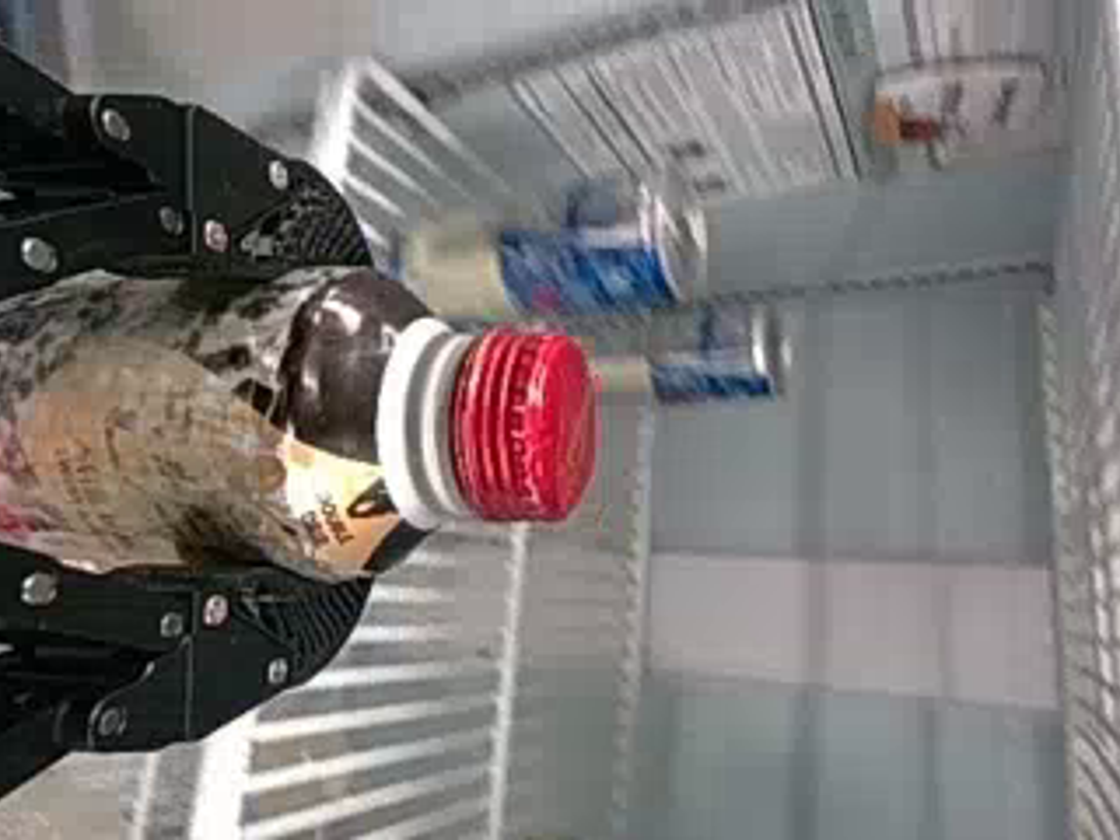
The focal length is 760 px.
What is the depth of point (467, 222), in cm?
31.2
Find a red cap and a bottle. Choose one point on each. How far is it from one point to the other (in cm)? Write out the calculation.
Red cap: at (523, 432), depth ≈ 12.3 cm
Bottle: at (236, 421), depth ≈ 12.9 cm
Difference in the image plane ≈ 5.0 cm
Depth difference = 12.9 - 12.3 = 0.6 cm
Distance = √(difference in the image plane² + depth difference²) = √(5.0² + 0.6²) = 5.0 cm
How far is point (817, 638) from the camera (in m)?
0.505
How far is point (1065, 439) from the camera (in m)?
0.444
